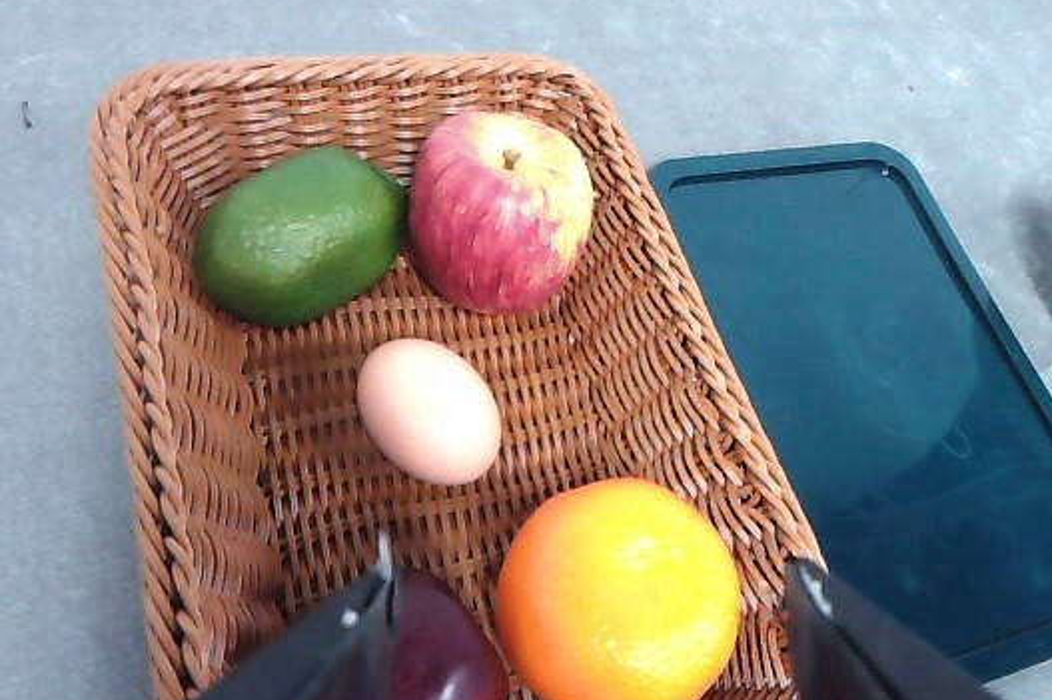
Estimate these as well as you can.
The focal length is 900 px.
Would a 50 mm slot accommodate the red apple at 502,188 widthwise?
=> No.
